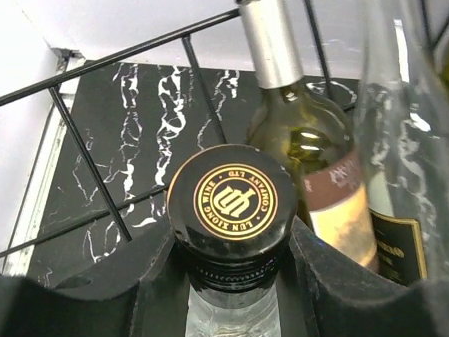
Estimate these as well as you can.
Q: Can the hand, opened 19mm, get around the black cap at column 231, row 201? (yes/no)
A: No
